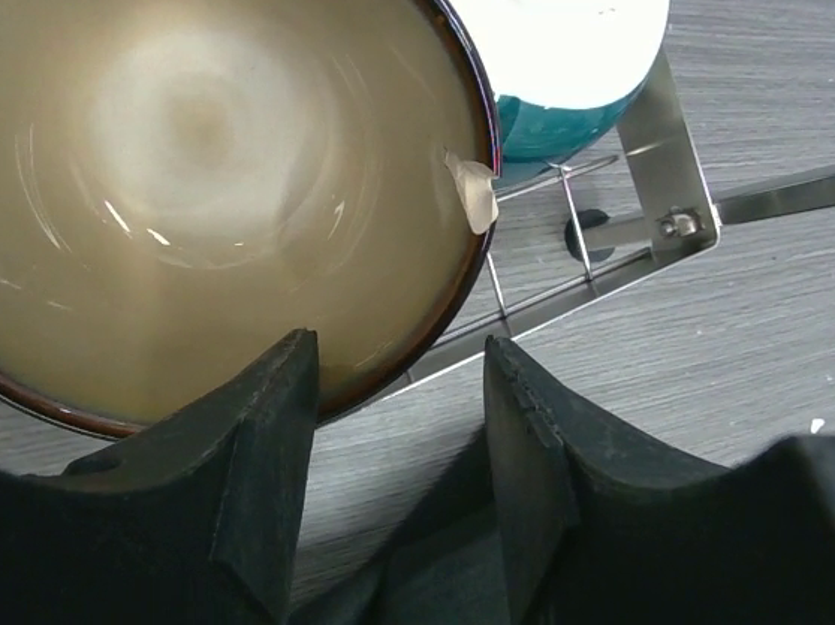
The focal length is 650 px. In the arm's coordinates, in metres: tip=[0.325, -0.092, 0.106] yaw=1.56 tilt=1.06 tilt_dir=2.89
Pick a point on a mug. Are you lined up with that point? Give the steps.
Mug: pixel (160, 100)
Spot straight below the gripper: (399, 347)
Gap right in the image ≈ -0.055 m
Gap up in the image ≈ 0.047 m
Image right, in the arm's axes = (cos(yaw), sin(yaw)) = (cos(1.56), sin(1.56)) = (0.011, 1.000)
Image up, in the arm's axes = (-sin(yaw), cos(yaw)) = (-1.000, 0.011)
Move = gap right · image right + gap up · image up = -0.055 · (0.011, 1.000) + 0.047 · (-1.000, 0.011) = (-0.048, -0.054) m
New position = tip + move = (0.325, -0.092) + (-0.048, -0.054) = (0.277, -0.146) m
Length of the move = √((-0.048)² + (-0.054)²) = 0.072 m
Lined up (within 0.02 m)? 0.072 ≥ 0.02, so no
